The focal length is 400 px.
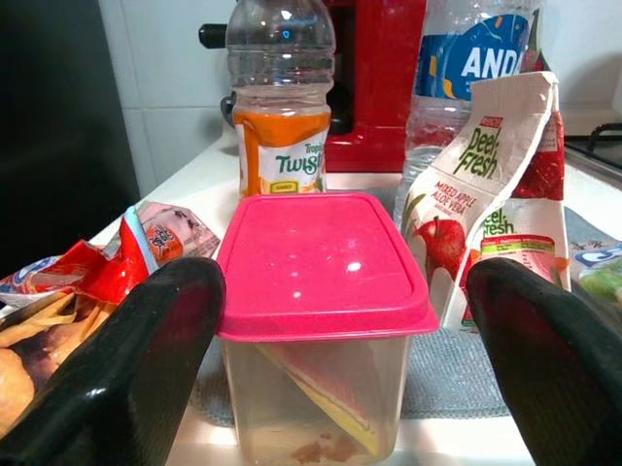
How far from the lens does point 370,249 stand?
13.4 centimetres

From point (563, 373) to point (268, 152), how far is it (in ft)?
0.574

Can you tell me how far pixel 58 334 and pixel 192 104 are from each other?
57.4cm

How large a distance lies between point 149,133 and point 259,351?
643 millimetres

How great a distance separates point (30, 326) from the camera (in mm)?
143

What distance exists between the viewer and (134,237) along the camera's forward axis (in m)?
0.145

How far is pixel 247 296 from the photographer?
11.2cm

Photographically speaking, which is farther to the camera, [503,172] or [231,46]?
[231,46]

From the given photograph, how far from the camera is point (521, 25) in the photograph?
8.33 inches

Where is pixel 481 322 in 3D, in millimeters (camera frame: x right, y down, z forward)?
(42, 22, 98)

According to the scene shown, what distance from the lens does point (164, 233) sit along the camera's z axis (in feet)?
0.666

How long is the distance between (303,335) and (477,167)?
0.131 metres

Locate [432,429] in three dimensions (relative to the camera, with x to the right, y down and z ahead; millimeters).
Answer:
(45, 75, 151)

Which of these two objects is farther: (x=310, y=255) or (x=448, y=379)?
(x=448, y=379)

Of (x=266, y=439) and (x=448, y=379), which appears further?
(x=448, y=379)

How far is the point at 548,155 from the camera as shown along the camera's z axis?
16.3 cm

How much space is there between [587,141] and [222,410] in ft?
1.887

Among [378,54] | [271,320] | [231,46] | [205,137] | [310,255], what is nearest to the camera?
[271,320]

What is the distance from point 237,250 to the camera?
137 mm

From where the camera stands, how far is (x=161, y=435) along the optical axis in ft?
0.229

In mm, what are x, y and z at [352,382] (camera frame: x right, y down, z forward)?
(12, 46, 122)

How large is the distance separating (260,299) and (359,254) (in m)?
0.037

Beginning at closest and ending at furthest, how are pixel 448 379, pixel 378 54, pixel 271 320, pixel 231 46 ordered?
pixel 271 320
pixel 448 379
pixel 231 46
pixel 378 54
